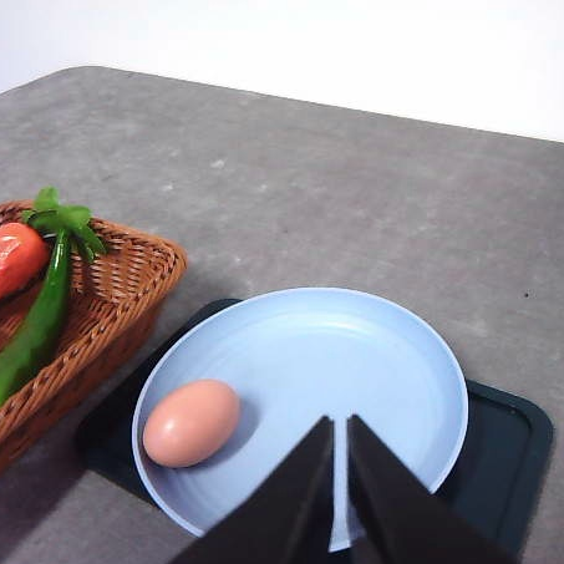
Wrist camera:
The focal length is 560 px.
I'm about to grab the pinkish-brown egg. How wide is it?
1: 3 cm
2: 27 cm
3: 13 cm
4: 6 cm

4

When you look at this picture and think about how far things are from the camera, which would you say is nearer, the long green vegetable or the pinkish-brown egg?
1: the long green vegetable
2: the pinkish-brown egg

2

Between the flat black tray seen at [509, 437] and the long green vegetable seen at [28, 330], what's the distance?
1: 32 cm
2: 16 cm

1

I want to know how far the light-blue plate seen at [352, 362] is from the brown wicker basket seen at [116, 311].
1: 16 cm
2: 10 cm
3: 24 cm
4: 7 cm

1

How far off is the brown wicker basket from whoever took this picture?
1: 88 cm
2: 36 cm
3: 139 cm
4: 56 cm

2

